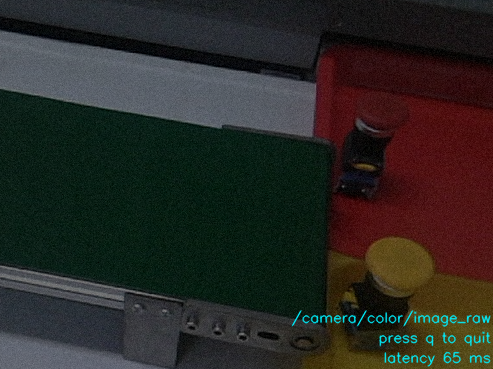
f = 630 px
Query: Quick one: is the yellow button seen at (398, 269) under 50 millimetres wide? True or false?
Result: True.
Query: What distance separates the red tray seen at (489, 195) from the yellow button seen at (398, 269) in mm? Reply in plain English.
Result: That's roughly 203 millimetres.
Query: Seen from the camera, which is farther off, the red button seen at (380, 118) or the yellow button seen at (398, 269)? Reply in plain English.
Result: The red button lies farther out.
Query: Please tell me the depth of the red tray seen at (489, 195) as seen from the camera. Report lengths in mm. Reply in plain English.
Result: Around 508 millimetres.
